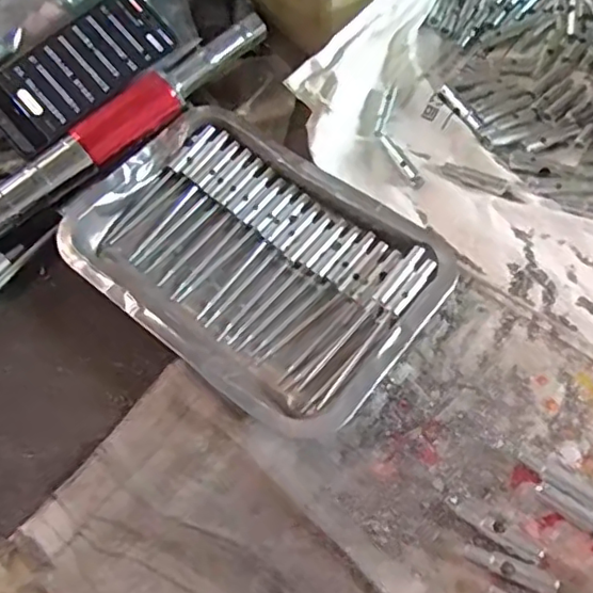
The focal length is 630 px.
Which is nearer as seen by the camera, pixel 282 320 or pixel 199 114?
pixel 282 320

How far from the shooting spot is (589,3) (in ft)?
1.918

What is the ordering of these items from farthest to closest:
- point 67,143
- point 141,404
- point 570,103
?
point 570,103 > point 67,143 > point 141,404

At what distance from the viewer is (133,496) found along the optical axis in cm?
39.1

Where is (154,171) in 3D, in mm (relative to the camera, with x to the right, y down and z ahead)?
(-114, -100, 494)

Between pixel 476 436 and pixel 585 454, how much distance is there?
0.066 metres

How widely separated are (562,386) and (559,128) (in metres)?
0.219

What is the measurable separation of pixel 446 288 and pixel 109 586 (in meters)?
0.285

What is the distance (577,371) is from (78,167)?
389mm

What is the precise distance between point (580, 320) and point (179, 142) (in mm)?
329

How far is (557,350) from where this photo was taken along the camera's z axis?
44.0 centimetres

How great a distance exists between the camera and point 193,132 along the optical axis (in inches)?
19.96

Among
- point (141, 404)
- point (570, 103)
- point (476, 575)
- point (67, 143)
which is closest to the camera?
point (476, 575)

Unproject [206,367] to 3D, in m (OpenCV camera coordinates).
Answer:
(-0.059, 0.046, 0.407)

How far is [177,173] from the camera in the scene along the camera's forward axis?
0.498 metres

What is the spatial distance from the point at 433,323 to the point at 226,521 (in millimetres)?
194

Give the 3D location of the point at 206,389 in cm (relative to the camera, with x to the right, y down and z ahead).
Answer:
(-6.2, 6.3, 42.3)

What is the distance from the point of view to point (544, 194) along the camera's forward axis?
0.496 metres

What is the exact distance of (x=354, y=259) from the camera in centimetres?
46.6

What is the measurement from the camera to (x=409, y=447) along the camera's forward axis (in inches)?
16.22

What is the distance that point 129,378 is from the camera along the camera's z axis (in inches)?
17.15

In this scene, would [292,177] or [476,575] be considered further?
[292,177]

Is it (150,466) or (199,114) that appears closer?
(150,466)
